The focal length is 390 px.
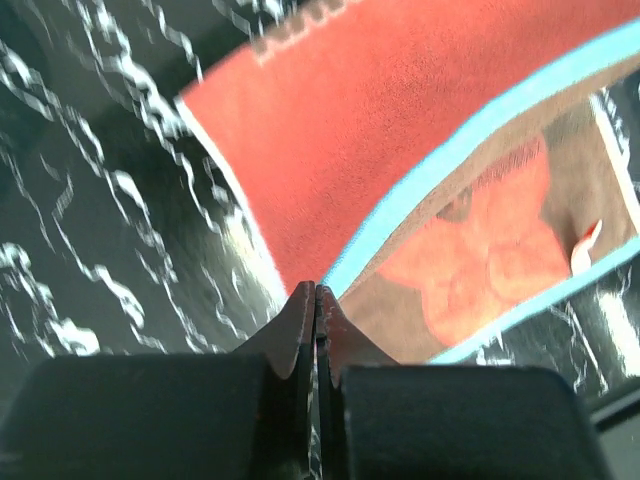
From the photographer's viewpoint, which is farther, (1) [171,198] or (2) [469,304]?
(2) [469,304]

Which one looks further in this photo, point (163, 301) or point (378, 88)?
point (163, 301)

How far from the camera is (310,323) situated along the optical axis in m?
0.102

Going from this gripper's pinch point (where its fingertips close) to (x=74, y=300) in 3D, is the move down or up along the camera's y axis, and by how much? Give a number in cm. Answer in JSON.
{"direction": "down", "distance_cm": 2.4}

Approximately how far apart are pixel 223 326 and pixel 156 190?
0.379 ft

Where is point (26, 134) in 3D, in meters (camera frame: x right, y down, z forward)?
(-0.203, -0.075, 0.265)

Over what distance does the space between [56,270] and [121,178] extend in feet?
0.289

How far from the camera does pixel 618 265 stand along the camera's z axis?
1.038 feet

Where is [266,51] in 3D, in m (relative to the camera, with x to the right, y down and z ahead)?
(-0.037, -0.129, 0.260)

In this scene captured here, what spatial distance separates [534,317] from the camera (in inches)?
12.76

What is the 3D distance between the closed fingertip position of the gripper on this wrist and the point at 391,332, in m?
0.186

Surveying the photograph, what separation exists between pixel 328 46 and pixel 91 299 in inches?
10.01

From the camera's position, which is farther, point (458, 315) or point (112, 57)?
point (458, 315)

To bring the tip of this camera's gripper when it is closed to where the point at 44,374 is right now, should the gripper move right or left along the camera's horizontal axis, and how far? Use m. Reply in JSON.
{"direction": "left", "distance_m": 0.022}

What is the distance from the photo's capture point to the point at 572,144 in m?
0.289

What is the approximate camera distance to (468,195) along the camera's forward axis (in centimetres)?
29.3

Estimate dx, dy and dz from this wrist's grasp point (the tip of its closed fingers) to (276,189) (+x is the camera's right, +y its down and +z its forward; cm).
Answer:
(-2.9, -5.7, 12.3)

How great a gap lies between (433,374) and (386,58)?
26.3cm

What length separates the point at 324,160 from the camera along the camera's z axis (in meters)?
0.266

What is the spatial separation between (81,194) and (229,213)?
106 millimetres

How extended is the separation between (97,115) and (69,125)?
0.82 inches

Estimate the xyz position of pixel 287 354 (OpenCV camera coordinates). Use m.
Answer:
(-0.007, 0.023, 0.080)

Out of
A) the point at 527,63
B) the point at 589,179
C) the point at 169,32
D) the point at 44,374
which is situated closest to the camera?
the point at 44,374

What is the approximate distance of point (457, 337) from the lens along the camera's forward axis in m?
0.322

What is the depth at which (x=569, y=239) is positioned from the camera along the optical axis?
307mm

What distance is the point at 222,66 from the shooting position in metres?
0.262

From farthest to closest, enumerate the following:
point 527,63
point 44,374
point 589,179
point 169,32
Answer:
point 589,179
point 169,32
point 527,63
point 44,374
